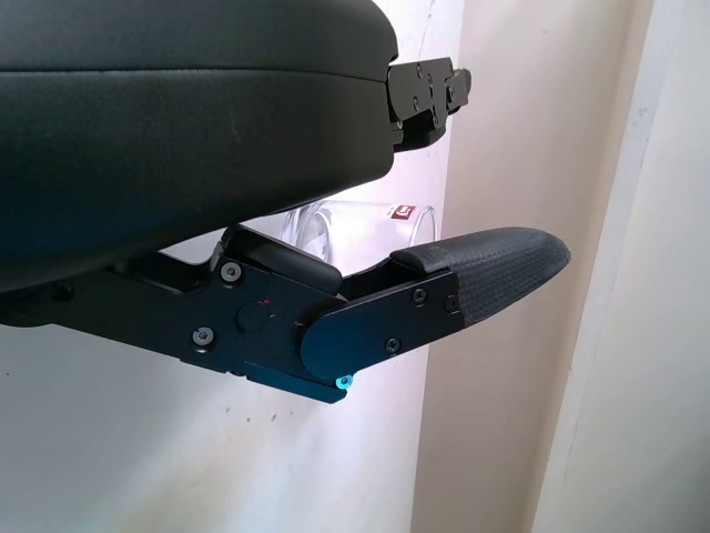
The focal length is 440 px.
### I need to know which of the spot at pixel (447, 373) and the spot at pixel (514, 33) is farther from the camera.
the spot at pixel (447, 373)

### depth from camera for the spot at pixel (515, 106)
59.3cm

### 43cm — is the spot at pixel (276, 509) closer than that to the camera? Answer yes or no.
yes

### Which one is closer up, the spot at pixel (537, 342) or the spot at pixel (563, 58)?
the spot at pixel (563, 58)

